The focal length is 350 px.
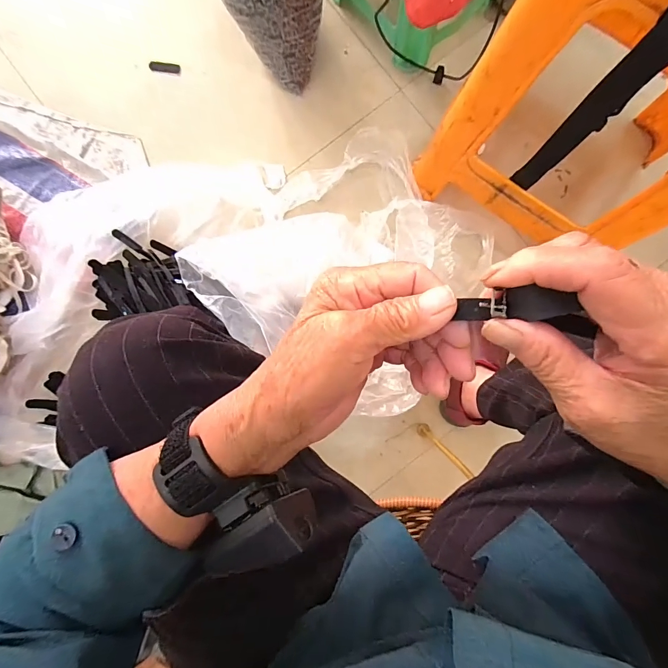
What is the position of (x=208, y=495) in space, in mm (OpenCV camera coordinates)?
(-63, 81, 176)

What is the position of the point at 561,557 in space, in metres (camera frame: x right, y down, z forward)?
(0.180, 0.177, 0.277)

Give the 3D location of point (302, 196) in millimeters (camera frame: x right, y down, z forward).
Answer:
(-62, -270, 686)

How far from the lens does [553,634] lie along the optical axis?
25.1 cm

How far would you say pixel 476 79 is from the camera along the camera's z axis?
44.8 cm

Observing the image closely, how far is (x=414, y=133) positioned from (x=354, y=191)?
18.3cm

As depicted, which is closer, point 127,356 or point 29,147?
point 127,356

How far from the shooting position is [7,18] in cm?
71.9

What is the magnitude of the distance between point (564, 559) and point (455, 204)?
0.622m

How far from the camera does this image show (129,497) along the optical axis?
185mm

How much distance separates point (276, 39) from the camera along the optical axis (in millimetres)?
620

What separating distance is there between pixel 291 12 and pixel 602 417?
0.756 metres

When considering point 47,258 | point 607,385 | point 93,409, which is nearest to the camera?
point 607,385

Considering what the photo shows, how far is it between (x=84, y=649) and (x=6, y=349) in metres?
0.691

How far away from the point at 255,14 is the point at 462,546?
0.814m

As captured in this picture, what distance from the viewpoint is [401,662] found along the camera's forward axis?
0.198 m

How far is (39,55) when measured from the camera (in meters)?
0.719

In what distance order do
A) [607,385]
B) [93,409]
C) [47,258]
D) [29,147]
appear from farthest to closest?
[29,147]
[47,258]
[93,409]
[607,385]

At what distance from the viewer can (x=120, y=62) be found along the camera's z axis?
72.1cm

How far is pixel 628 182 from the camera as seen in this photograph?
711 mm

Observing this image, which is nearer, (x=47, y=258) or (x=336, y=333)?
(x=336, y=333)

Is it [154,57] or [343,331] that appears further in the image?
[154,57]

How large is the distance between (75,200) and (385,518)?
0.747 meters
